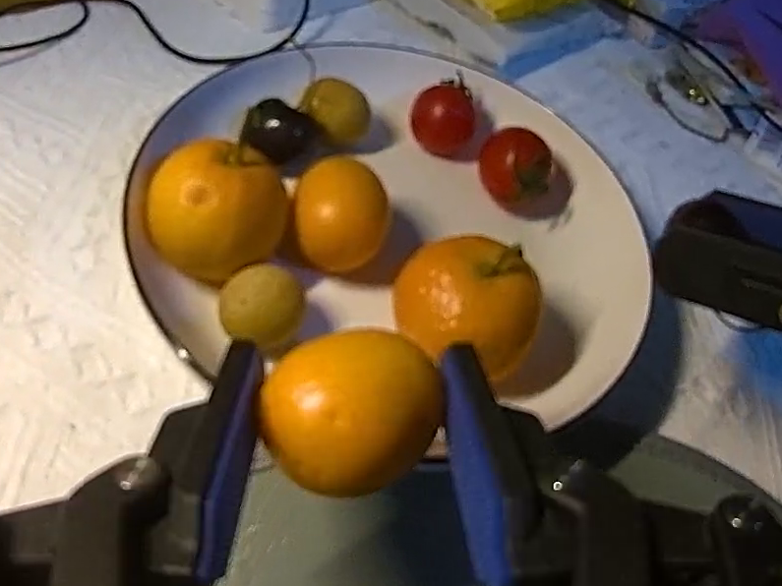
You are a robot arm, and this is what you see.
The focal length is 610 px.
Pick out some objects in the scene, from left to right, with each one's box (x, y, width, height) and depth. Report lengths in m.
1. white plate: [124, 44, 528, 387], 0.214 m
2. small yellow fruit: [145, 139, 145, 146], 0.165 m
3. small yellow fruit: [218, 264, 88, 87], 0.163 m
4. dark round fruit: [240, 97, 80, 68], 0.215 m
5. small yellow fruit: [259, 329, 185, 169], 0.099 m
6. small yellow fruit: [292, 156, 99, 118], 0.181 m
7. small yellow fruit: [300, 78, 72, 69], 0.226 m
8. red cherry tomato: [410, 77, 67, 80], 0.232 m
9. red cherry tomato: [478, 127, 77, 79], 0.213 m

